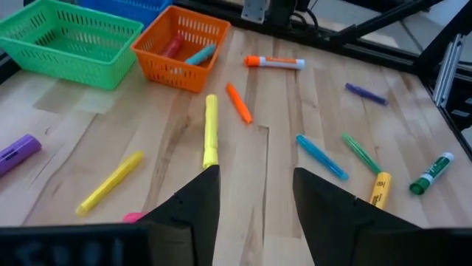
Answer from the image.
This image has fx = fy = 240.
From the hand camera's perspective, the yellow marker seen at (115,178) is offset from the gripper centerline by 0.07 m down.
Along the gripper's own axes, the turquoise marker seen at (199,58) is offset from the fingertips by 0.08 m left, 0.04 m up and 0.33 m forward.
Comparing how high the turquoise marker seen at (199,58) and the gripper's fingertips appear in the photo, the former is higher.
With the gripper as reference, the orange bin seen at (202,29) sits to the left.
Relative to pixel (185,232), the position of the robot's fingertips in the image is higher.
